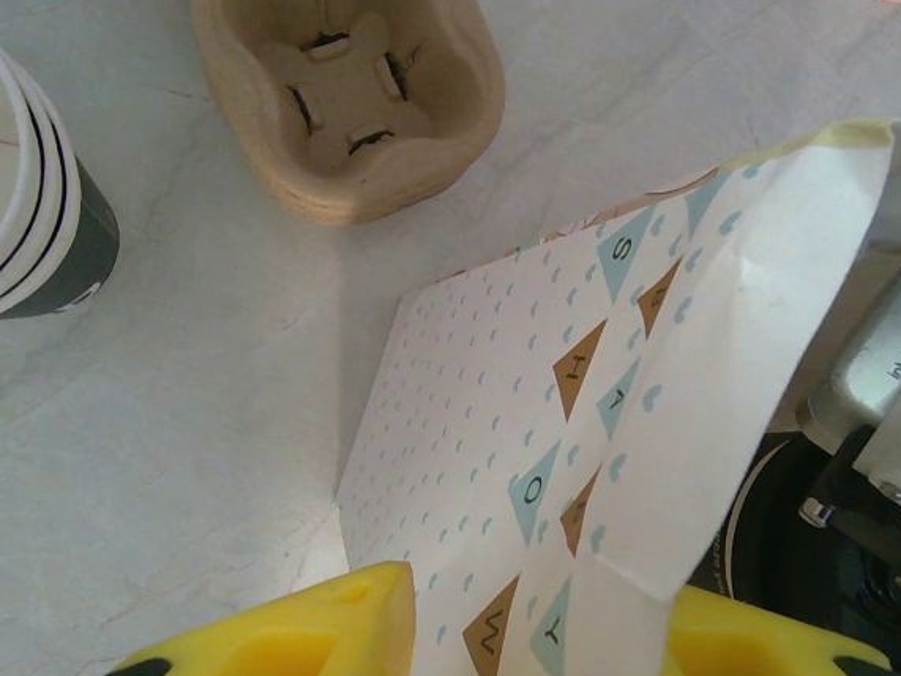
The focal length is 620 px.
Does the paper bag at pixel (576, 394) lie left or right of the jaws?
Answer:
Right
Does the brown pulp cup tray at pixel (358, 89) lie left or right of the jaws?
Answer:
Left
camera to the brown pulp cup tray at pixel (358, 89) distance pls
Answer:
10.6 inches
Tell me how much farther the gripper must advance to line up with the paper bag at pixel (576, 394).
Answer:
0.7 inches
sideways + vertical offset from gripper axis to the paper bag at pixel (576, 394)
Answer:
0.5 inches right, 1.0 inches up
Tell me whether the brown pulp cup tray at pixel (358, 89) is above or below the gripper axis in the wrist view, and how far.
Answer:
2.4 inches up
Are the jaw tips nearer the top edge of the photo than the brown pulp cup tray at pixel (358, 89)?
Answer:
No
